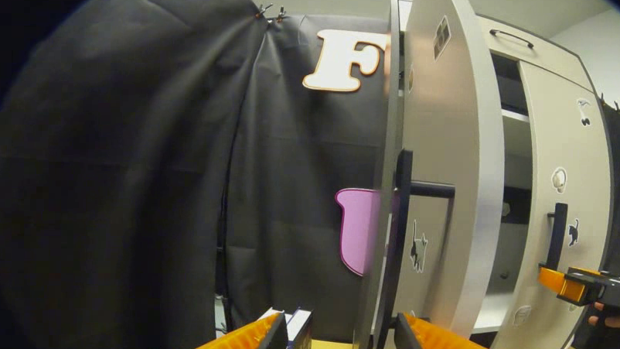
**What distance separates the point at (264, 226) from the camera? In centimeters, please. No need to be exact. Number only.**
71

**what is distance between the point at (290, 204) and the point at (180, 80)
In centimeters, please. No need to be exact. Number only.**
49

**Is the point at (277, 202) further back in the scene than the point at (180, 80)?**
Yep.

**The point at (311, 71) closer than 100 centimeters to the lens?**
Yep.

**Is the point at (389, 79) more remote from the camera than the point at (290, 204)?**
Nope.

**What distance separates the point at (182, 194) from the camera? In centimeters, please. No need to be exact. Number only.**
54

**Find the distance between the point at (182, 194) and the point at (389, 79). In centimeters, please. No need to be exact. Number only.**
52

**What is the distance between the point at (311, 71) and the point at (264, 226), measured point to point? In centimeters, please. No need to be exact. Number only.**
57

